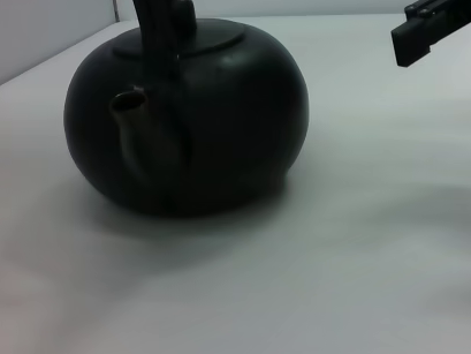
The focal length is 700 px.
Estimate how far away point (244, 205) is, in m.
0.376
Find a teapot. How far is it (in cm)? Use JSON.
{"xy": [188, 110], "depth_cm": 32.6}
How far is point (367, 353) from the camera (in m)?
0.261
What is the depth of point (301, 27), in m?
0.716
